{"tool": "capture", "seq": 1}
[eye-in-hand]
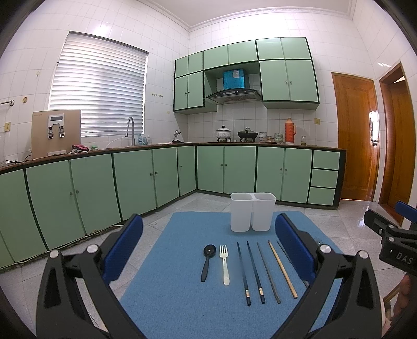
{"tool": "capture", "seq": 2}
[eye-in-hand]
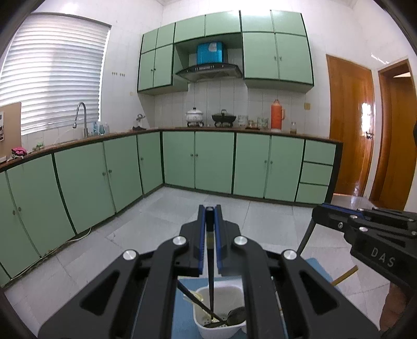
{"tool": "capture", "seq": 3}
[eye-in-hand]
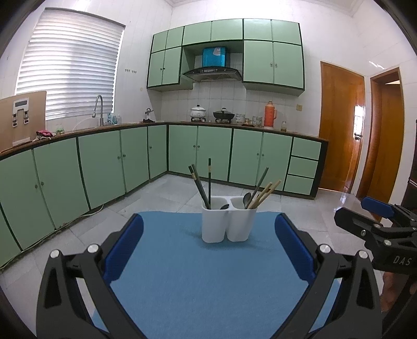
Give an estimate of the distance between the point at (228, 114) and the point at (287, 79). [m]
They're about 0.93 metres apart.
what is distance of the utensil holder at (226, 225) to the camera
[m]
Estimated at 0.43 metres.
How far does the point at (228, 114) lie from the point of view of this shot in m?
I'd estimate 2.05 metres.
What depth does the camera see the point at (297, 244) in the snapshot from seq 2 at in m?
Looks like 1.03 metres.
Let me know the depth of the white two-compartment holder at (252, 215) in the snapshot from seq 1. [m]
Approximately 0.51 metres.
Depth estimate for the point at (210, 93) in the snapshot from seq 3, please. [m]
I'd estimate 2.38 metres.
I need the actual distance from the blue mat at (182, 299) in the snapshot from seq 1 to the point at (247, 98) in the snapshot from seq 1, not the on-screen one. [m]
I'd say 2.56 metres.
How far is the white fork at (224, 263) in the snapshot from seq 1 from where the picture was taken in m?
Roughly 0.37 metres.
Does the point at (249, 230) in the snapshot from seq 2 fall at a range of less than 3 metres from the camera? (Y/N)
Y.
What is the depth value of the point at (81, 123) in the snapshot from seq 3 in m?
Approximately 1.34 metres.
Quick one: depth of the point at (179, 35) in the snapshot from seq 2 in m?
Somewhere near 1.56 metres.
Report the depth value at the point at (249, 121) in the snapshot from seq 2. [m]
I'd say 1.71 metres.
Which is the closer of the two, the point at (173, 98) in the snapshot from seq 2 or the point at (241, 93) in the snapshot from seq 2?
The point at (241, 93) in the snapshot from seq 2 sits closer.
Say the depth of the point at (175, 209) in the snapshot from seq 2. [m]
1.59 metres.
